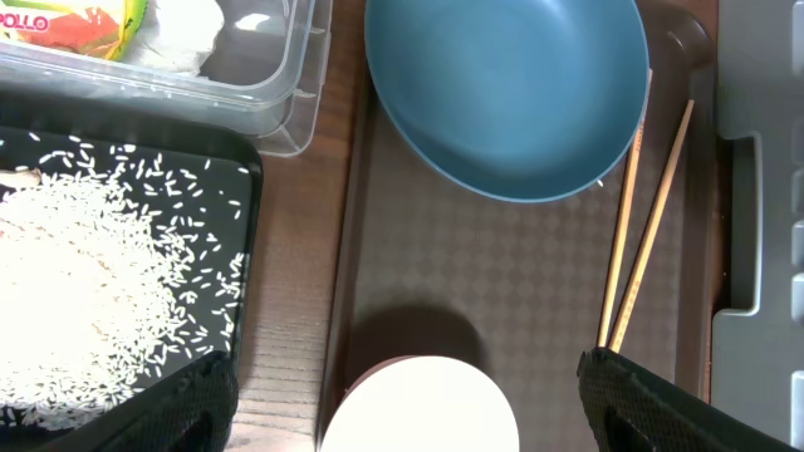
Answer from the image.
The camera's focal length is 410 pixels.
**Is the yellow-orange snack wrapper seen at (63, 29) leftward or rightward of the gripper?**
Left!

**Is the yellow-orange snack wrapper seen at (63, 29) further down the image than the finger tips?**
No.

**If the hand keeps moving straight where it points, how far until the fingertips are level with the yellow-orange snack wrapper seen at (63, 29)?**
Roughly 17.1 cm.

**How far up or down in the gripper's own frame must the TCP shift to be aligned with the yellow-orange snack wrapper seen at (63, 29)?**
7.2 cm up.

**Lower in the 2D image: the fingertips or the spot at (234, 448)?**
The spot at (234, 448).

